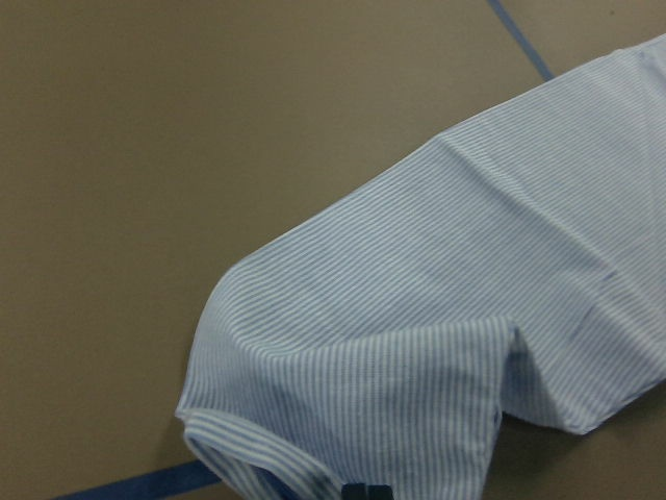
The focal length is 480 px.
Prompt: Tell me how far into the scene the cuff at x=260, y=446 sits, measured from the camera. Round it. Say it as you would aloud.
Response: eighteen centimetres

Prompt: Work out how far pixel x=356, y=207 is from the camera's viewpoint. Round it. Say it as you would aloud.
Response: twenty-eight centimetres

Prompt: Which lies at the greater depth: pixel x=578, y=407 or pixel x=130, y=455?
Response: pixel x=578, y=407

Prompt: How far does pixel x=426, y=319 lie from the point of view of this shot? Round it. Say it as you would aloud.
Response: twenty-five centimetres

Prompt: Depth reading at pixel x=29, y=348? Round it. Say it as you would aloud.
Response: twenty centimetres

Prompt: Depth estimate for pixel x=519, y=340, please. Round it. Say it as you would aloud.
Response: twenty centimetres

